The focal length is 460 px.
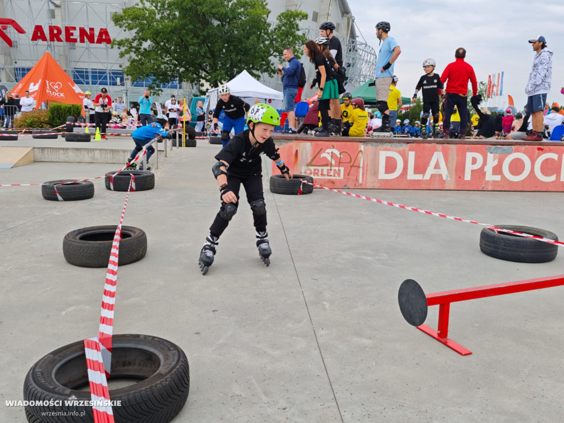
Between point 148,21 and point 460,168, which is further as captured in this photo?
point 148,21

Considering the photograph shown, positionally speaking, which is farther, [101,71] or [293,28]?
[101,71]

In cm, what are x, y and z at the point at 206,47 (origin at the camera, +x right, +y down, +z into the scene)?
(-539, -1178, 3272)

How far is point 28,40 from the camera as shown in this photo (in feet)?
138

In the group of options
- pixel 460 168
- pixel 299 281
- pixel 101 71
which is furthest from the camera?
pixel 101 71

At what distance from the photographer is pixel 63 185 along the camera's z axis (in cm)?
780

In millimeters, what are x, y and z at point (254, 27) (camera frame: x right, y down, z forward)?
(-1974, -13298, 33062)

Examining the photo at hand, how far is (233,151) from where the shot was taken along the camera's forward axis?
444 cm

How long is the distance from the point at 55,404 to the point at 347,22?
69.1 meters

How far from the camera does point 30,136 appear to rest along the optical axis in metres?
19.9

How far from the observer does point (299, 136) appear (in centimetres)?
982

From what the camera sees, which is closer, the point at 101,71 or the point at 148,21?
the point at 148,21

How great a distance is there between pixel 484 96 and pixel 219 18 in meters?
38.8

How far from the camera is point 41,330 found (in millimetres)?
3176

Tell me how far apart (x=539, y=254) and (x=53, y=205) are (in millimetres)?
7098

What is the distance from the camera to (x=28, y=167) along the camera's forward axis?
12391mm

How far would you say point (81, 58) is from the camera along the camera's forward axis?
43312 millimetres

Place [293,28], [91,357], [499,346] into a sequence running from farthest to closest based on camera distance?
[293,28] > [499,346] > [91,357]

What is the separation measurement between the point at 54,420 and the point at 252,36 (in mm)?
33667

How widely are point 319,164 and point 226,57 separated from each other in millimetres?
25522

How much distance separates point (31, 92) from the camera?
29000 millimetres

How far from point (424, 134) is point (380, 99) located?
3.51 meters

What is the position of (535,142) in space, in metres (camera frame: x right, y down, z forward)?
(5.47, -1.48, 9.84)
